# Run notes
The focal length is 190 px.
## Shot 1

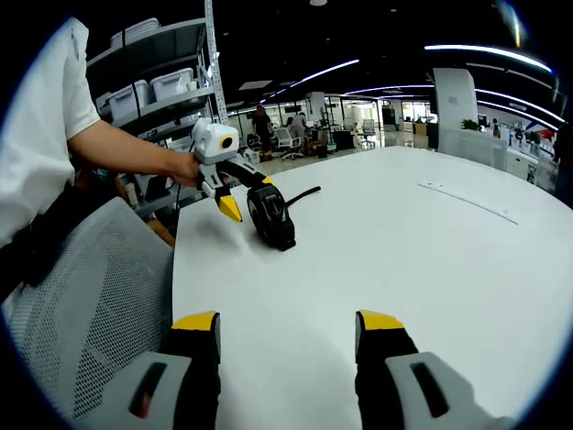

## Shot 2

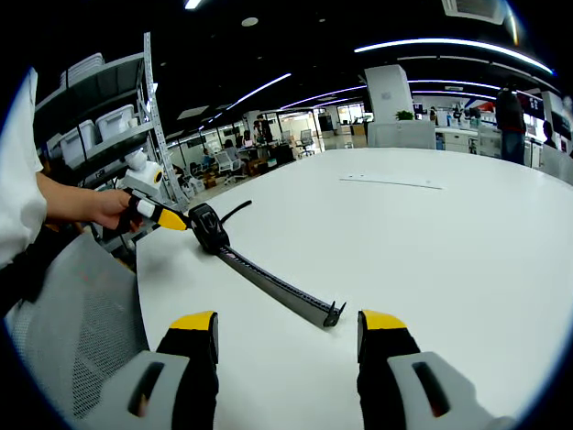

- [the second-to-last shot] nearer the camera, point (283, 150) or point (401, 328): Point (401, 328).
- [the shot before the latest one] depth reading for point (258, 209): 282 mm.
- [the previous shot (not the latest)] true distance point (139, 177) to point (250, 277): 1283 mm.
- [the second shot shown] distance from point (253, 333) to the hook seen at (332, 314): 82 mm.
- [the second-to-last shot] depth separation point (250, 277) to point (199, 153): 80 mm.
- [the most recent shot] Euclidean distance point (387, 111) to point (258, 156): 3582 mm.
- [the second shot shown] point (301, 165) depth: 890 mm.
